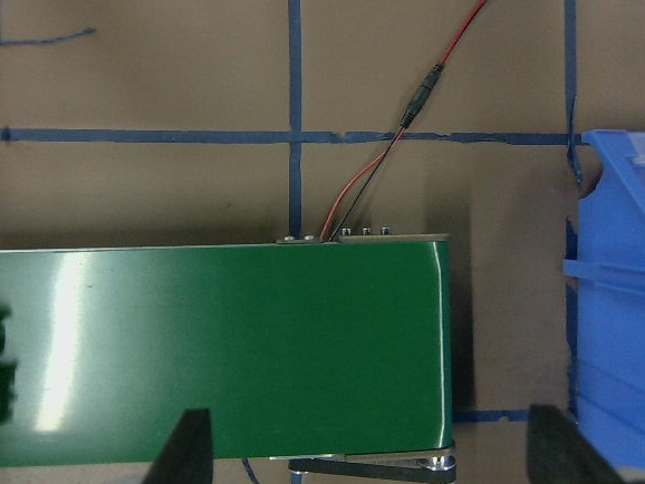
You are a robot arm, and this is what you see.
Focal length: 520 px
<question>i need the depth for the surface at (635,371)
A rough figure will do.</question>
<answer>36 centimetres</answer>
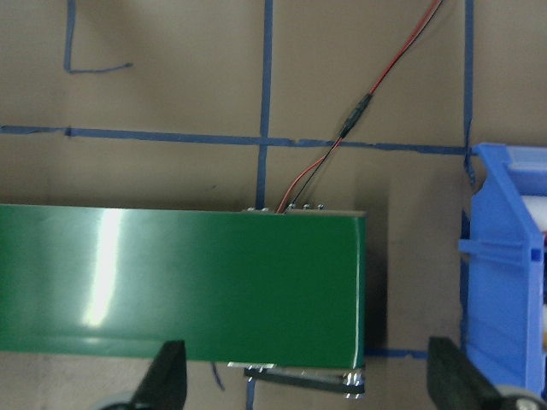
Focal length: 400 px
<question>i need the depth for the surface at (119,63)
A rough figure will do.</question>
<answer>47 centimetres</answer>
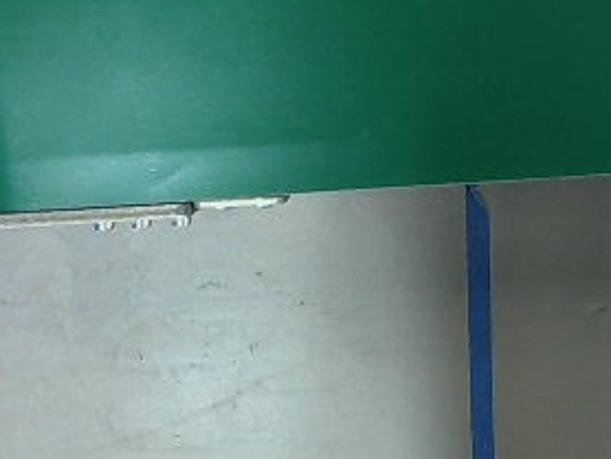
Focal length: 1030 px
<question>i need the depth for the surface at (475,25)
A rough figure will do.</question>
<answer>36 centimetres</answer>
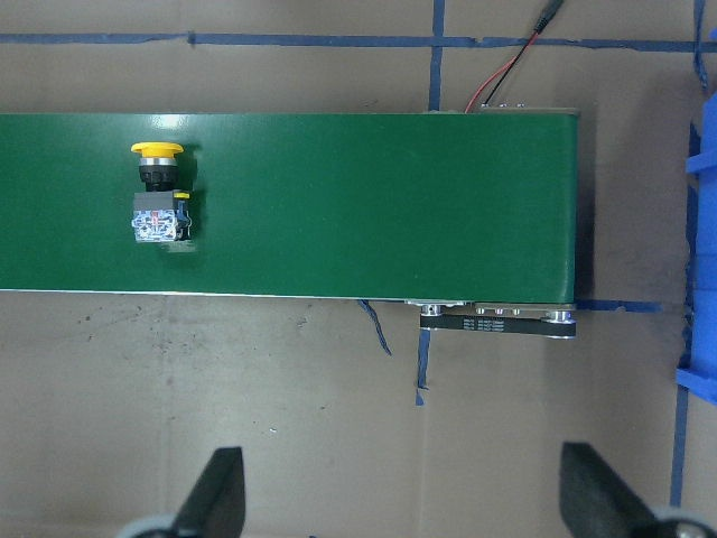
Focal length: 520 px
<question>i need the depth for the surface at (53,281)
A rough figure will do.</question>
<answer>44 centimetres</answer>
